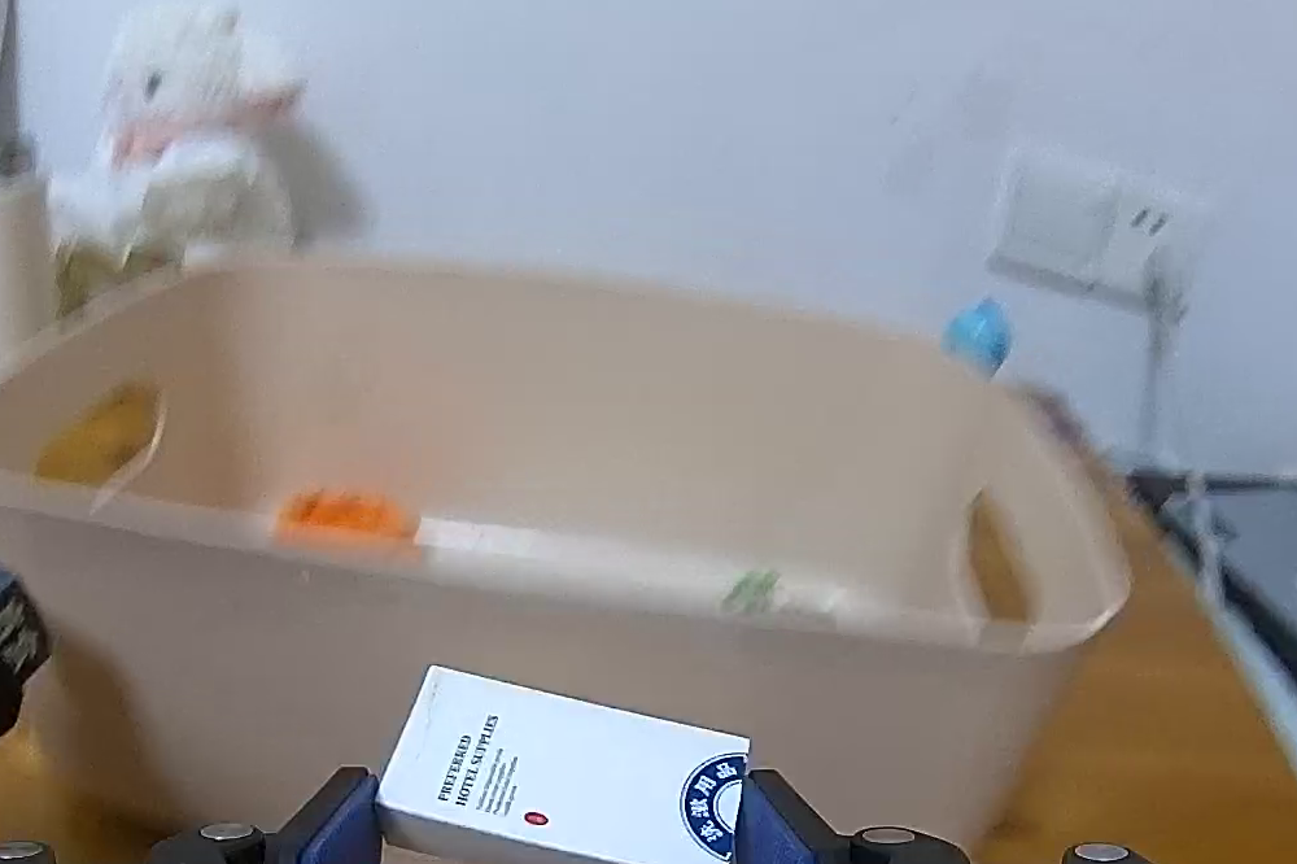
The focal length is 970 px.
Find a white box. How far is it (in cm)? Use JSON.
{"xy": [498, 772], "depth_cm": 13.1}
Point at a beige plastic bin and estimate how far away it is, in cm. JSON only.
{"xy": [599, 450], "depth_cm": 37.7}
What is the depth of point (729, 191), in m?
0.64
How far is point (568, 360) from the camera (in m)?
0.36
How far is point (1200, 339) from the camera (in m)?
0.64
